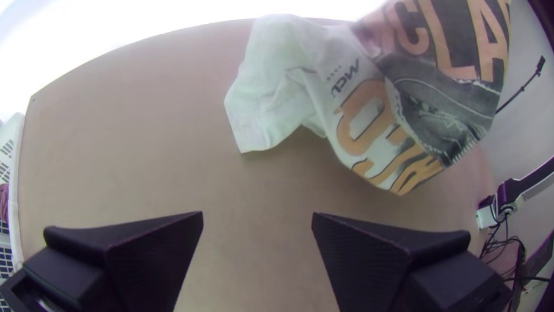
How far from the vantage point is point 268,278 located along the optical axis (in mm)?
206

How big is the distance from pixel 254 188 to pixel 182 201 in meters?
0.09

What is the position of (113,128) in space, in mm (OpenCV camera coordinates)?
(-231, -42, 233)

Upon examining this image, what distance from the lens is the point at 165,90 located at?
278 mm

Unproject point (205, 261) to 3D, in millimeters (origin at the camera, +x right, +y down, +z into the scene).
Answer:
(-76, 114, 198)

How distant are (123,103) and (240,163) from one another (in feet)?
0.69

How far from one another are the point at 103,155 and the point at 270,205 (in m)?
0.24

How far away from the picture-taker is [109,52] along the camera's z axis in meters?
0.29

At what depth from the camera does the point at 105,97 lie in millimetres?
249

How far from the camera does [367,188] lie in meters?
0.28

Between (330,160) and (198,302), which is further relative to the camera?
(330,160)

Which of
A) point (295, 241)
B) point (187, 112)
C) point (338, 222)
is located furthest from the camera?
point (187, 112)

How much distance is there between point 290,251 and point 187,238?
0.17m

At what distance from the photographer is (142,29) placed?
1.106 feet

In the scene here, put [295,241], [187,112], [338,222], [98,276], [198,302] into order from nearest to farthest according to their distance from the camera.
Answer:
[98,276] < [338,222] < [198,302] < [295,241] < [187,112]

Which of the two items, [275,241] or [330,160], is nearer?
[275,241]

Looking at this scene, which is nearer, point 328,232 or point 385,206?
point 328,232

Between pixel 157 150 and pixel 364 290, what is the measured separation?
0.26 meters

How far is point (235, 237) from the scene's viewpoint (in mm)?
218

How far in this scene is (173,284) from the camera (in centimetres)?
7.0

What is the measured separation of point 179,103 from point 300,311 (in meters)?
0.32

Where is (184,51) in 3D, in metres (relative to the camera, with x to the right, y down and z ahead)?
(-0.163, -0.192, 0.322)

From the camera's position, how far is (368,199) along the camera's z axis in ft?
0.91
